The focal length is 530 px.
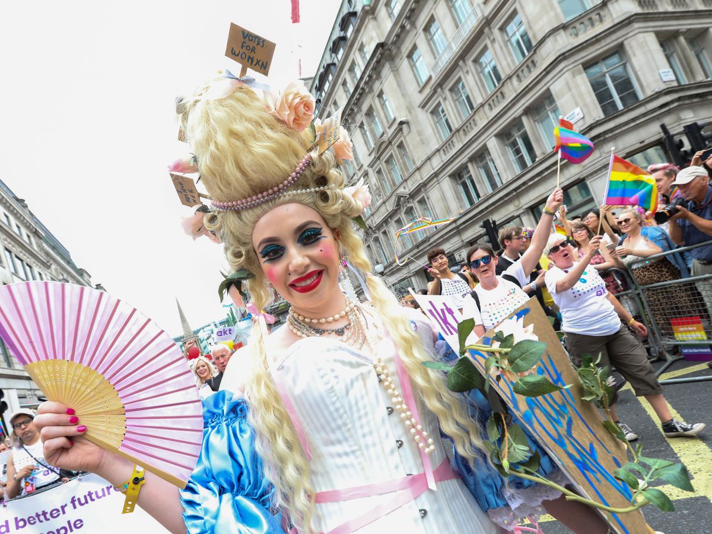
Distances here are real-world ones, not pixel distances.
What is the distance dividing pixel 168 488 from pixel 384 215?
30727 mm

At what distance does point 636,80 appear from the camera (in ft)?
51.1

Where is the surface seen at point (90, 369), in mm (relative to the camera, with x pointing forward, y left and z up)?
(1271, 652, -251)

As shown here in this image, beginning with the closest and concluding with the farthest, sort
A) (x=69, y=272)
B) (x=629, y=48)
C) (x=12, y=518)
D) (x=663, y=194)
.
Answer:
(x=12, y=518), (x=663, y=194), (x=629, y=48), (x=69, y=272)

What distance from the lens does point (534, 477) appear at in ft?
4.65

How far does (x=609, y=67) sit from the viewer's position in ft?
52.7

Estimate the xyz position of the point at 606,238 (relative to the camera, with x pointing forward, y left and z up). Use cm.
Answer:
(605, -278, 31)

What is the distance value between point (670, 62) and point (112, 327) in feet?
61.9

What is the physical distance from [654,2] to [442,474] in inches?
730

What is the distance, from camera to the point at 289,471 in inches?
58.3

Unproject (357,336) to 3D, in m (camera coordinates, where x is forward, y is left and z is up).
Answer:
(1.72, 0.00, -0.23)

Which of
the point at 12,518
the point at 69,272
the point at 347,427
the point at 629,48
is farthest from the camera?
the point at 69,272

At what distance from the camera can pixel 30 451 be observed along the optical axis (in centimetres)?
466

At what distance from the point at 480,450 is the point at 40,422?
122 cm

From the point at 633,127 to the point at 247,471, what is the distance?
1665 centimetres

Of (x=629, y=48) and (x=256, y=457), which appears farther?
(x=629, y=48)

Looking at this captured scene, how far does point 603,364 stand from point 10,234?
111 feet

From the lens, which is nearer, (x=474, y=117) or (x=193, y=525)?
(x=193, y=525)

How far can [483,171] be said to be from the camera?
22141 mm

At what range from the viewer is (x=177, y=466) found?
1.31 meters

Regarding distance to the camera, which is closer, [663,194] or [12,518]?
[12,518]

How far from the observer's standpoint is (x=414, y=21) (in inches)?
921

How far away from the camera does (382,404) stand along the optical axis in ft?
5.17
